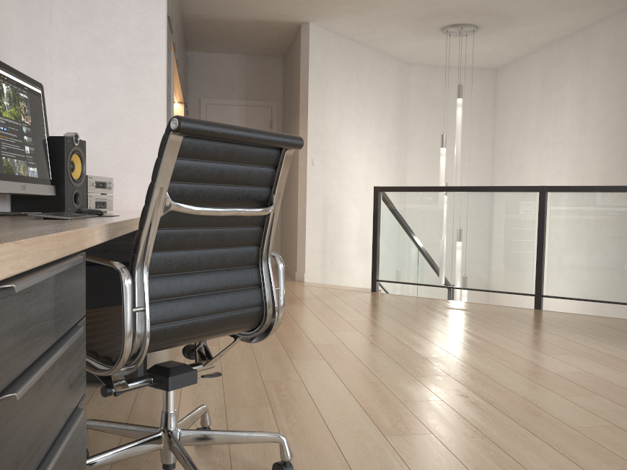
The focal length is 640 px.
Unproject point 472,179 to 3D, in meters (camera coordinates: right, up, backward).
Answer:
(2.16, 0.75, -8.71)

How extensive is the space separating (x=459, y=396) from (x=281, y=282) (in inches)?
48.8

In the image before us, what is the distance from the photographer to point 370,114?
7.73 metres

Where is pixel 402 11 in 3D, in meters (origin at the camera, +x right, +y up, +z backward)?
(0.87, 2.16, -6.24)

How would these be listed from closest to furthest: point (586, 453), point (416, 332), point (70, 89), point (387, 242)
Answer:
point (586, 453) < point (70, 89) < point (416, 332) < point (387, 242)

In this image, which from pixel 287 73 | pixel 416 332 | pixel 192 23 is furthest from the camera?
pixel 287 73

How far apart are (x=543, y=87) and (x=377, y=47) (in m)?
1.99

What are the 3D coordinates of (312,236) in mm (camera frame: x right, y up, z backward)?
(-8, -20, -6855)

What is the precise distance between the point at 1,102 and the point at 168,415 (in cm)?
125

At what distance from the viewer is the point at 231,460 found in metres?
1.99

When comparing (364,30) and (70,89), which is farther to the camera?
(364,30)

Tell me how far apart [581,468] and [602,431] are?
0.40 metres

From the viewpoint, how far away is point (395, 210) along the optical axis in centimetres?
594

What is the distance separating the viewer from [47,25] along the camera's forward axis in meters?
3.40

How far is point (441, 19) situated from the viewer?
21.2ft

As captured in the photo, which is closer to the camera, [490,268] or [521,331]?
[521,331]

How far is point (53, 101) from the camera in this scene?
347 cm

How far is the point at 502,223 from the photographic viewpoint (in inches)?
211

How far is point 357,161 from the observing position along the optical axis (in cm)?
754

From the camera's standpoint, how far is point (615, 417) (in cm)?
248

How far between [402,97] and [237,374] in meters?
6.08

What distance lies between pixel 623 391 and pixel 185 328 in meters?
2.15

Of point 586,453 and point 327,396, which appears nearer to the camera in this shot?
point 586,453
